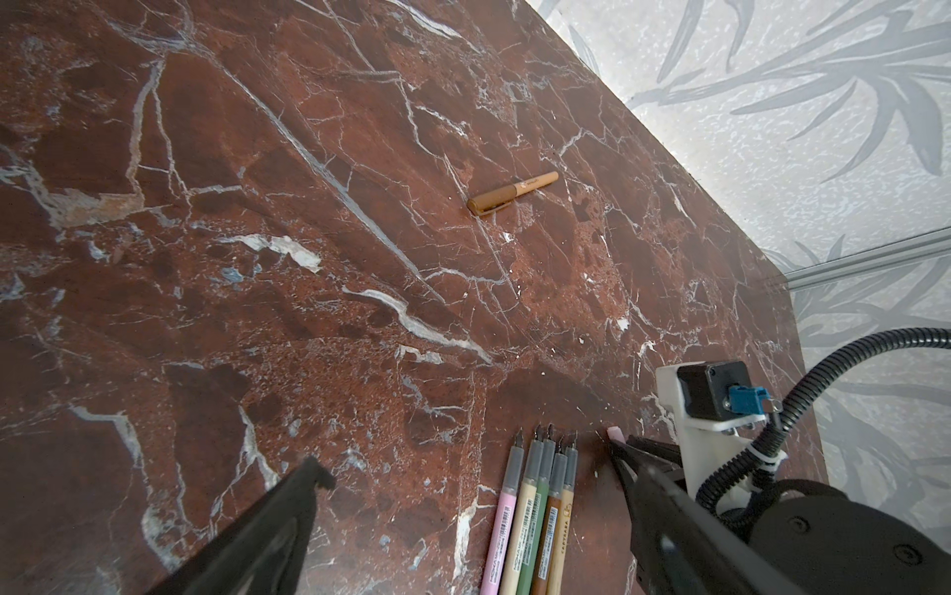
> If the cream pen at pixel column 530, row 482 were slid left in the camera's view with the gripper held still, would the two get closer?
Yes
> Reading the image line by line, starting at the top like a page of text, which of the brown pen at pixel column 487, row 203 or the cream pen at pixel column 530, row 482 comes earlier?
The brown pen
